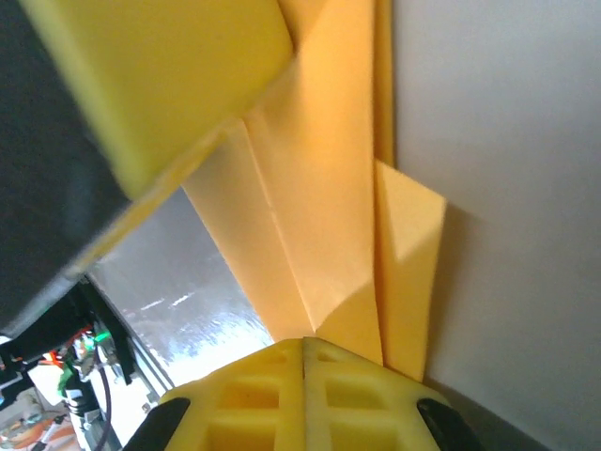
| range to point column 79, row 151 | 4.9 cm. |
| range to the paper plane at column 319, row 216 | 7.8 cm. |
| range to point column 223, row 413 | 6.0 cm. |
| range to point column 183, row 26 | 5.1 cm. |
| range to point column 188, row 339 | 17.8 cm. |
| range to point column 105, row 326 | 31.1 cm. |
